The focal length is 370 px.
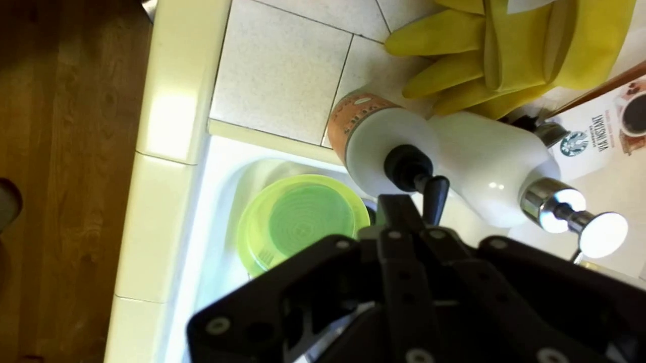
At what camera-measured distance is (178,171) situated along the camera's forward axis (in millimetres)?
343

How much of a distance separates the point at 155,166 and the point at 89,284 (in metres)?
1.28

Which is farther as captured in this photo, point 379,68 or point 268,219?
point 268,219

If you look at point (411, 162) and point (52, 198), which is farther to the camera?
point (52, 198)

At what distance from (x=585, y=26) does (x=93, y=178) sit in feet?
4.35

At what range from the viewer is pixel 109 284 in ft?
4.42

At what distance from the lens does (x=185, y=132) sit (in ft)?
1.09

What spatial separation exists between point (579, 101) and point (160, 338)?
50.3cm

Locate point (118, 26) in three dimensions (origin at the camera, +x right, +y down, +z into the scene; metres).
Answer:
(-0.598, -0.450, 1.067)

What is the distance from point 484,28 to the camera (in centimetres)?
30.9

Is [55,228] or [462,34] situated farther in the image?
[55,228]

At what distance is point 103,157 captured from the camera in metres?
1.19

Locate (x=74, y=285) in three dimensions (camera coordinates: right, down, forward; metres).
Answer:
(-0.902, 0.369, 1.330)

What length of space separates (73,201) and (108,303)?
416 millimetres

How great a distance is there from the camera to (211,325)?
3.36 inches

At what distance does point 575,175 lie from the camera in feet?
1.31

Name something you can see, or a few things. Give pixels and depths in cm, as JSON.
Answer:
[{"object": "black pump", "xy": [408, 168], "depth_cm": 22.5}, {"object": "silver pump", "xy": [569, 214], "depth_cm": 21.9}, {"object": "sink", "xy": [207, 211], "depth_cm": 39.2}, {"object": "round yellow-green container", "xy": [253, 227], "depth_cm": 51.1}, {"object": "tiled counter", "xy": [277, 76], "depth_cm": 33.4}]

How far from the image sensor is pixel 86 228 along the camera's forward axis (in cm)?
126.2
